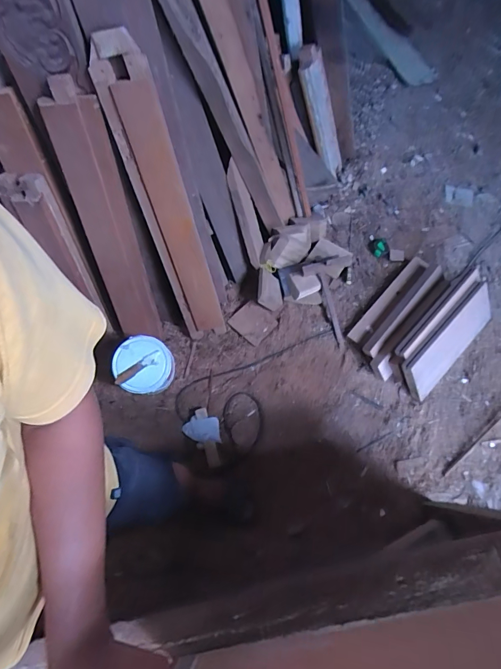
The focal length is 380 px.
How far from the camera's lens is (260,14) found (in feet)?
3.482

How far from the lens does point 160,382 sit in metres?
1.203

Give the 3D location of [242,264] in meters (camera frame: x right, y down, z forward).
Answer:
(-0.030, -0.273, 1.477)

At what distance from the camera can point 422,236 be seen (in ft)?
5.254

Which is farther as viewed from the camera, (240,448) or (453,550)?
(240,448)

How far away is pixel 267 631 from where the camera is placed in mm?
576

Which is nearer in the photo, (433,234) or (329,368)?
(329,368)

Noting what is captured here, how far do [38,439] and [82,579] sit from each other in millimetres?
148

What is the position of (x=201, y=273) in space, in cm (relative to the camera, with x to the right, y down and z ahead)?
(-16.8, -21.0, 131.7)

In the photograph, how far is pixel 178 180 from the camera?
43.69 inches

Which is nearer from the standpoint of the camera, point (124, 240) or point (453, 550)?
point (453, 550)

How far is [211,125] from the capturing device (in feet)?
3.796

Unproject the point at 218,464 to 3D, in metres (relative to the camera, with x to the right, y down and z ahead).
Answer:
(-0.110, 0.444, 1.306)

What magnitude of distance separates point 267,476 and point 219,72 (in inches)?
48.65

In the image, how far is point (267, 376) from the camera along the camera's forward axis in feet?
4.608

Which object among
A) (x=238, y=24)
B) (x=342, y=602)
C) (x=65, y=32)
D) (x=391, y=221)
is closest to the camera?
(x=342, y=602)

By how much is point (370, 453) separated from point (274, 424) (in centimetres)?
34.0

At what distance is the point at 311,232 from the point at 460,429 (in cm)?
88.7

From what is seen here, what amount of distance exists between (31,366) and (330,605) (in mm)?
567

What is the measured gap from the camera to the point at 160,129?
0.989 m

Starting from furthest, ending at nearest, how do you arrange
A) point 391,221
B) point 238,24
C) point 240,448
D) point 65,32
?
point 391,221
point 240,448
point 238,24
point 65,32

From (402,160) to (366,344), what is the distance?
2.993 ft

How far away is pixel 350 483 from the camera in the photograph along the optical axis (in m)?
1.262
